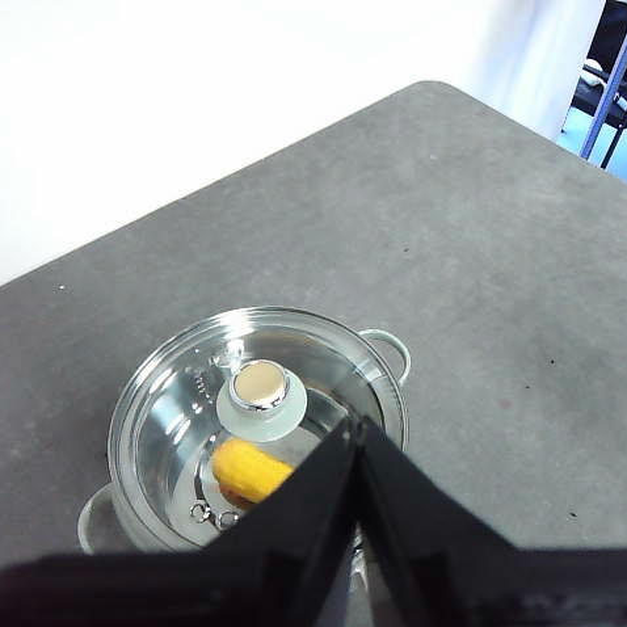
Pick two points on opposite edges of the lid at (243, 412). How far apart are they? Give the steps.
Physical size ≈ 24.2 cm
Edge pixels: (112, 478), (372, 348)
Size in pixels = √((372 - 112)² + (478 - 348)²) = 291 px
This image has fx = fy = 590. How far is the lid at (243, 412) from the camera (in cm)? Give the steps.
Depth = focal length × physical size / size in pixels = 590 × 24.2 / 291 = 49.1 cm
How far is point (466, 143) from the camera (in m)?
0.988
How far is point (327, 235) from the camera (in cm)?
83.0
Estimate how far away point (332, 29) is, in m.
0.870
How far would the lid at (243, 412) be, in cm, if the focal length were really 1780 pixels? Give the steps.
Depth = focal length × physical size / size in pixels = 1780 × 24.2 / 291 = 148.0 cm
